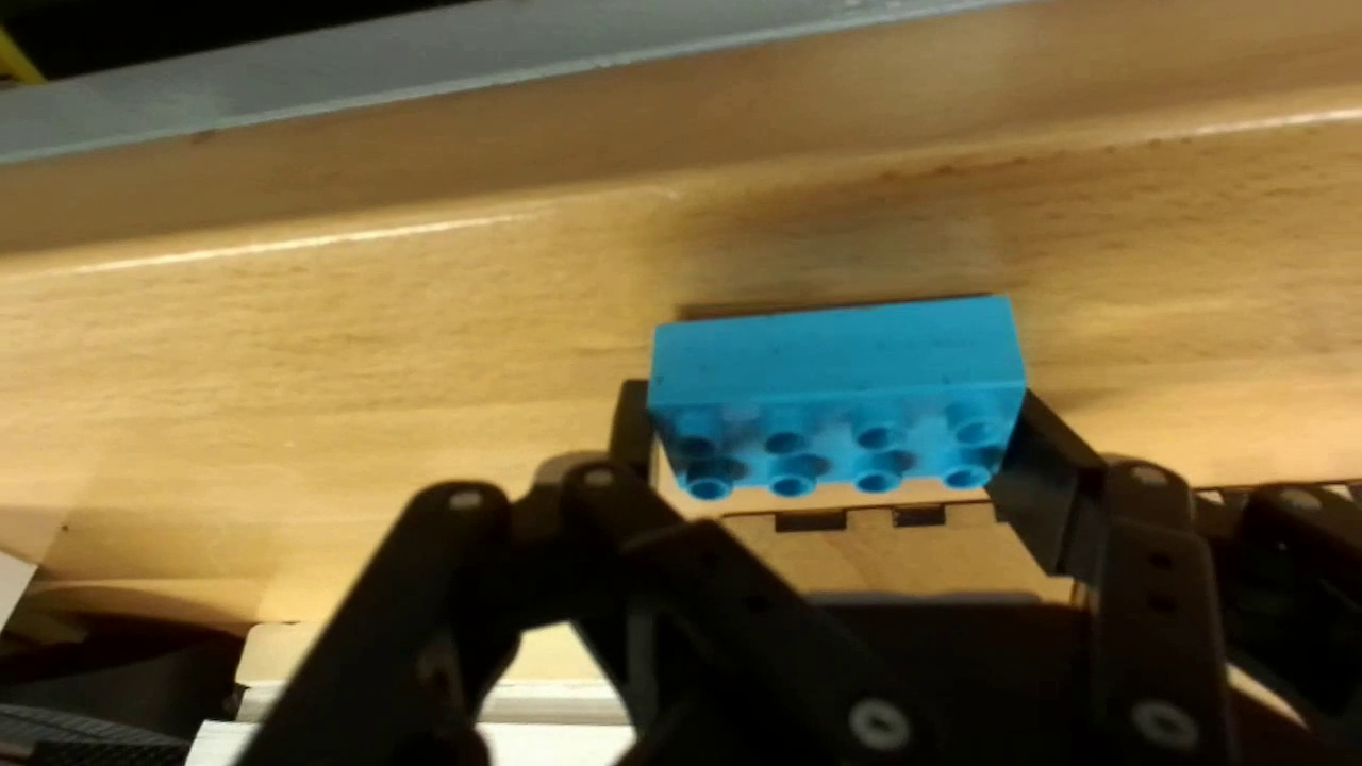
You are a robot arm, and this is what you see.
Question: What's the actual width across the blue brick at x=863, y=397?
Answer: About 3.4 centimetres across.

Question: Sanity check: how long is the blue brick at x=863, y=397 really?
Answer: My estimate is 6.6 centimetres.

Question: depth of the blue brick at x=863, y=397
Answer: Close to 13.9 centimetres.

